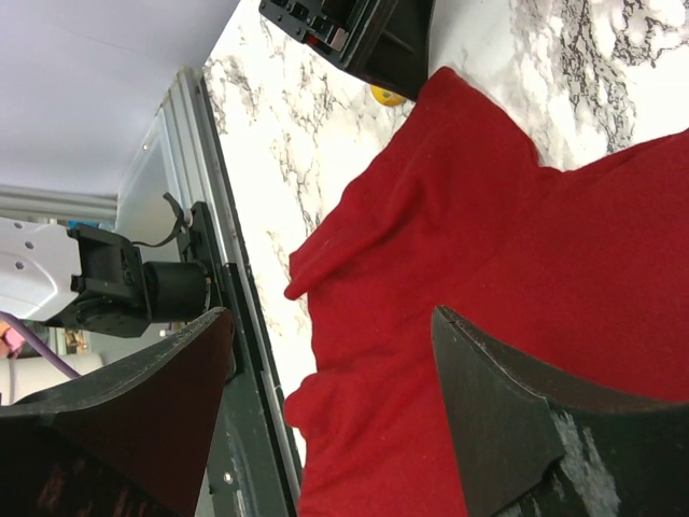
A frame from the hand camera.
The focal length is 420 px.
Out of pixel (445, 274) and pixel (352, 79), which one is the farther away? pixel (352, 79)
Which sits in front relative to the camera, pixel (430, 248) or pixel (186, 67)? pixel (430, 248)
Does pixel (187, 471) lie farther from the camera than pixel (60, 27)? no
What's the camera's distance to pixel (352, 92)? Answer in millimetres. 313 millimeters
If you measured straight from pixel (352, 92) to pixel (445, 274) with a ruler, what would you get? Answer in millimetres. 158 millimeters
